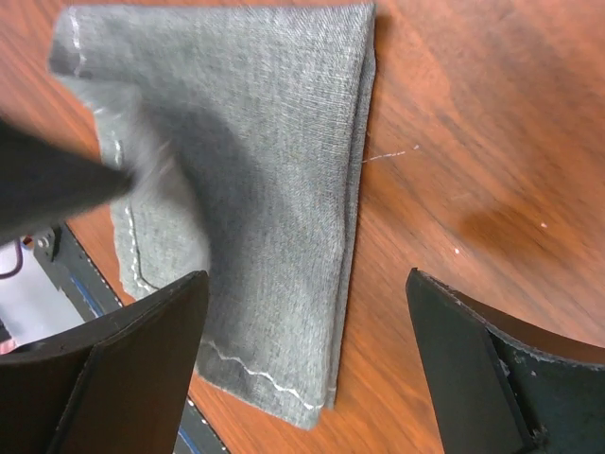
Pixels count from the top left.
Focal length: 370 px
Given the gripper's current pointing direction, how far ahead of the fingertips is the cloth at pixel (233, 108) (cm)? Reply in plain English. 11.8 centimetres or so.
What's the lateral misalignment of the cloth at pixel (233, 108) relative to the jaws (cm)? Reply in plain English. Roughly 4.5 centimetres left for the cloth at pixel (233, 108).
